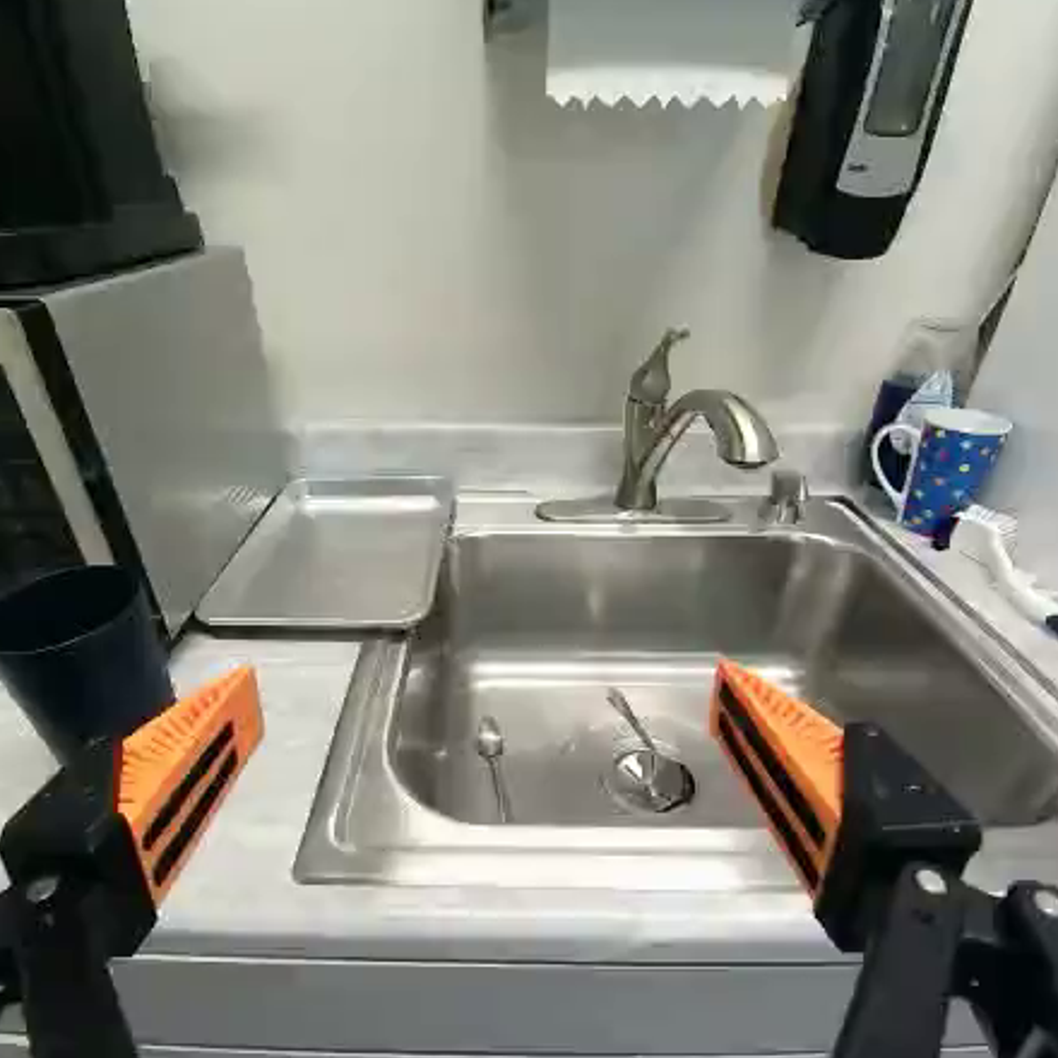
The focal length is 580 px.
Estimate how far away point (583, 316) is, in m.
0.752
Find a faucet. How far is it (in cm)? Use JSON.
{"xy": [655, 426], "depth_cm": 66.9}
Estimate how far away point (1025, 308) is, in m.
0.674
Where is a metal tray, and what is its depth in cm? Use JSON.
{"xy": [345, 554], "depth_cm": 70.1}
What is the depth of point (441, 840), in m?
0.395
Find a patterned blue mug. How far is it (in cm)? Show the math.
Location: (958, 441)
Opposite edges: (926, 414), (969, 500)
Apparent span = √((969 - 926)² + (500 - 414)²) = 96 px
Actual span ≈ 11.7 cm
Distance = focal length · actual span / apparent span = 580 · 11.7 / 96 = 70.7 cm
